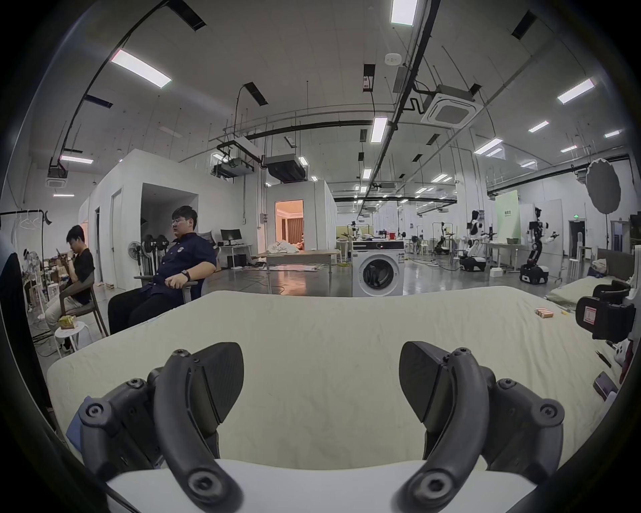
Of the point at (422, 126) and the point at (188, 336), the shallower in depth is the point at (188, 336).
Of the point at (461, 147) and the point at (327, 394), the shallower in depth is the point at (327, 394).
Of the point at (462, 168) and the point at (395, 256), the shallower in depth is the point at (395, 256).
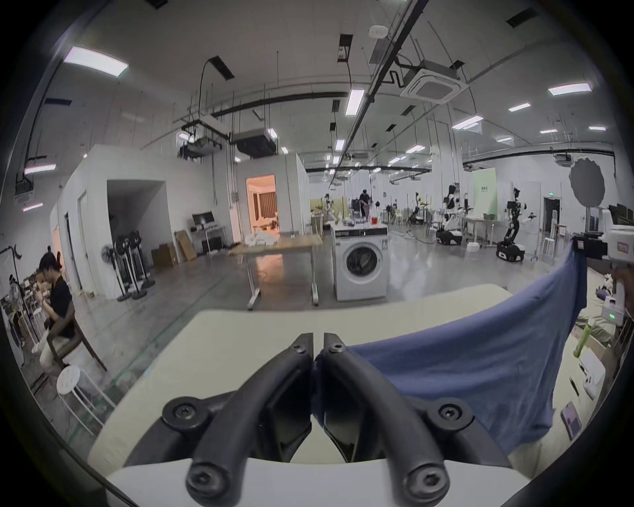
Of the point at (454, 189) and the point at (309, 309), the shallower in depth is the point at (309, 309).
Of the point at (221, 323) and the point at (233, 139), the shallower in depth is the point at (221, 323).
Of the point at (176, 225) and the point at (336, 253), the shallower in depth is the point at (336, 253).
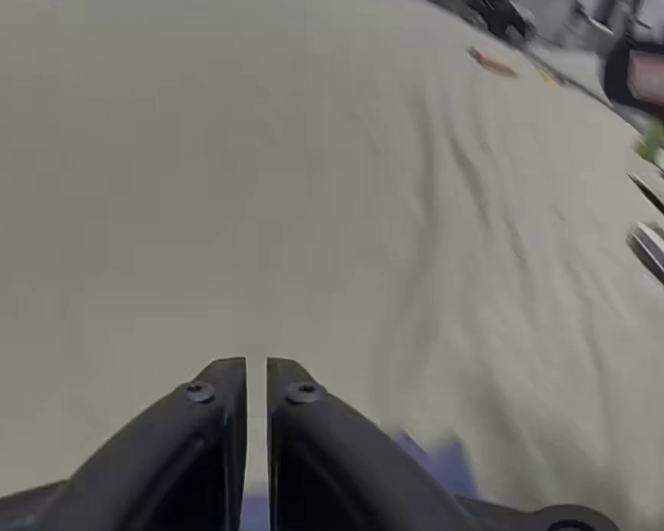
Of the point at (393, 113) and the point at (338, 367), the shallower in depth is the point at (338, 367).
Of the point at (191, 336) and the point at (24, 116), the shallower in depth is the point at (191, 336).
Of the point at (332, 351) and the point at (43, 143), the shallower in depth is the point at (332, 351).
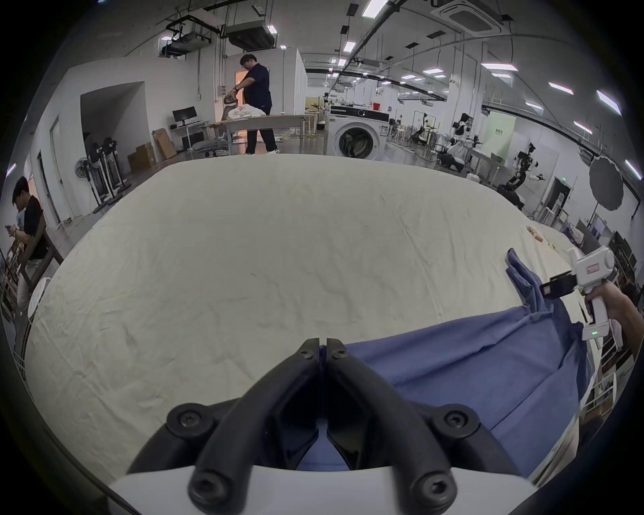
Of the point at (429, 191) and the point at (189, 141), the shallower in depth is the point at (429, 191).
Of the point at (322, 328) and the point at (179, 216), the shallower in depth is the point at (322, 328).
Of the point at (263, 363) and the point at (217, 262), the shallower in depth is the point at (263, 363).
